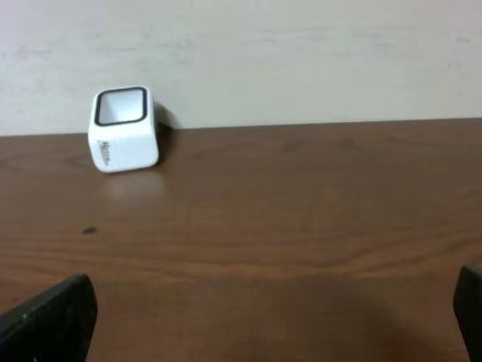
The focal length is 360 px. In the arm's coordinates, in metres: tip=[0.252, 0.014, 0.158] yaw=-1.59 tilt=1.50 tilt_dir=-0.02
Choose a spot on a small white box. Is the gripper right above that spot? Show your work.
Small white box: at (123, 125)
Spot straight below the gripper: below the image
Offset right in the image ~ -0.200 m
Offset up in the image ~ 0.376 m
Image right, in the arm's axes = (cos(yaw), sin(yaw)) = (cos(-1.59), sin(-1.59)) = (-0.019, -1.000)
Image up, in the arm's axes = (-sin(yaw), cos(yaw)) = (1.000, -0.019)
Move = offset right * image right + offset up * image up = -0.200 * (-0.019, -1.000) + 0.376 * (1.000, -0.019) = (0.380, 0.193) m
Target = tip + move = (0.252, 0.014) + (0.380, 0.193) = (0.632, 0.207) m
Distance to move = sqrt(0.380**2 + 0.193**2) = 0.426 m
Lined up (within 0.02 m)? 0.426 >= 0.02, so no
